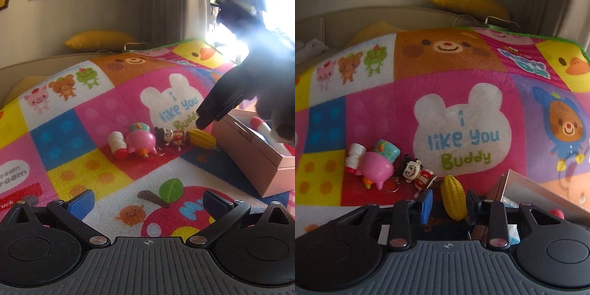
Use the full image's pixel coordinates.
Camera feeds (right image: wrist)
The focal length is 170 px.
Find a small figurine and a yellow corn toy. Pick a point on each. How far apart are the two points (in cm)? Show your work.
Small figurine: at (415, 173), depth ≈ 22.4 cm
Yellow corn toy: at (454, 200), depth ≈ 21.2 cm
Difference in the image plane ≈ 6.2 cm
Depth difference = 22.4 - 21.2 = 1.2 cm
Distance = √(difference in the image plane² + depth difference²) = √(6.2² + 1.2²) = 6.3 cm
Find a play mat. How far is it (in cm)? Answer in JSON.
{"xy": [391, 108], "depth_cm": 25.2}
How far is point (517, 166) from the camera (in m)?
0.25
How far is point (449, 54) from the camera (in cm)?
25.4
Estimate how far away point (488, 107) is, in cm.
24.2
